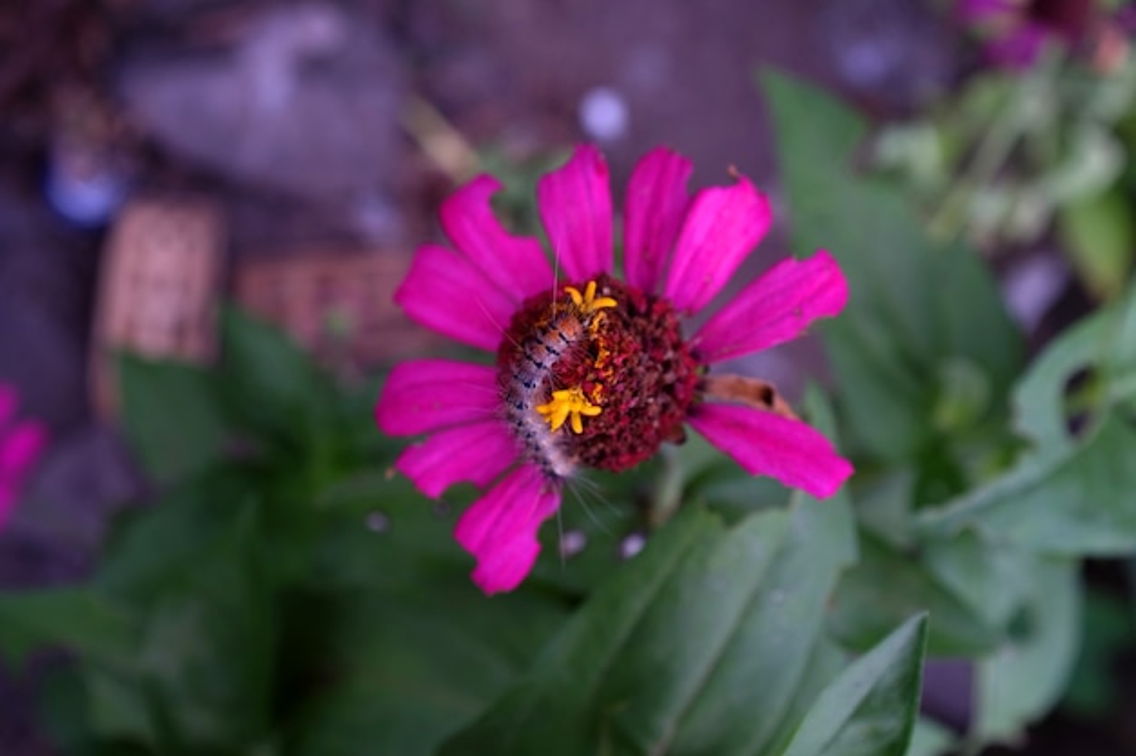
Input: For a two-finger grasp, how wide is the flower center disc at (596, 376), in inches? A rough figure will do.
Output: 1 in
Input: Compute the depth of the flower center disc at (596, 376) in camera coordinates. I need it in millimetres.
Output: It's about 190 mm away.
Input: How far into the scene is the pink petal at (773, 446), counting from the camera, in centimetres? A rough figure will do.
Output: Around 19 cm.
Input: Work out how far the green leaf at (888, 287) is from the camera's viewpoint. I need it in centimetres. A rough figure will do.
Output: I'd say 30 cm.
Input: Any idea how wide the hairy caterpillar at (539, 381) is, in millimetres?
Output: It measures about 6 mm.
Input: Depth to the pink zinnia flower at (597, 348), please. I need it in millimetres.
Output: Roughly 190 mm.
